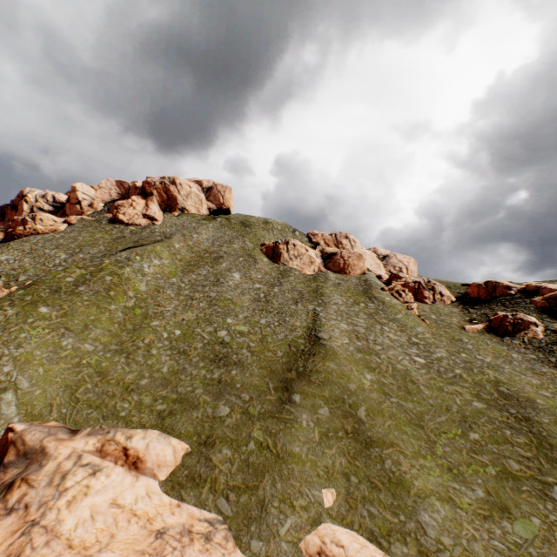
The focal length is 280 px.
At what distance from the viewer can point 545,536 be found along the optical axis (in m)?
15.8

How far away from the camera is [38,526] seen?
1294 centimetres

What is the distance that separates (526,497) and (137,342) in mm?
36210

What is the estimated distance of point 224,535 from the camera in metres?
15.1

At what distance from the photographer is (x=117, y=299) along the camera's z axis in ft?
123

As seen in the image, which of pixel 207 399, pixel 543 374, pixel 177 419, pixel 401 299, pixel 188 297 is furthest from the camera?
pixel 401 299

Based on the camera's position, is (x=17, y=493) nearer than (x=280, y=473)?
Yes

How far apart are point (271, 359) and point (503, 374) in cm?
2642

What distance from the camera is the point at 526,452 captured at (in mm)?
21312

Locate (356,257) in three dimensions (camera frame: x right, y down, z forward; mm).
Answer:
(17227, -4716, 61594)

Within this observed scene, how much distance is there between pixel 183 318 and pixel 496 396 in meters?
37.4

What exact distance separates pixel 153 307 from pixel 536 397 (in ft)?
149

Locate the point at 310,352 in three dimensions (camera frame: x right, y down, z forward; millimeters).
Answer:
(3671, 8500, 32188)

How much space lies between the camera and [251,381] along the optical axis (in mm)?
27812

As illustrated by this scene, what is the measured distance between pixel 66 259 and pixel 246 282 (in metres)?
35.2

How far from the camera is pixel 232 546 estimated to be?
1463 centimetres

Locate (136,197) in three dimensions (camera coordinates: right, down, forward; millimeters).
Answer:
(-39087, -22113, 76500)

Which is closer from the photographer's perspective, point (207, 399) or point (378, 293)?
point (207, 399)

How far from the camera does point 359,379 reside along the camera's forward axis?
1112 inches

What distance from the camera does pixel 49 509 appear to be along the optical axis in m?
13.7

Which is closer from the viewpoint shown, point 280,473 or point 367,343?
point 280,473

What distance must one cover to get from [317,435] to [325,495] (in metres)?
4.46

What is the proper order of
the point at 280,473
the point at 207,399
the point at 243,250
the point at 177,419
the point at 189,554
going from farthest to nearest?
the point at 243,250 → the point at 207,399 → the point at 177,419 → the point at 280,473 → the point at 189,554
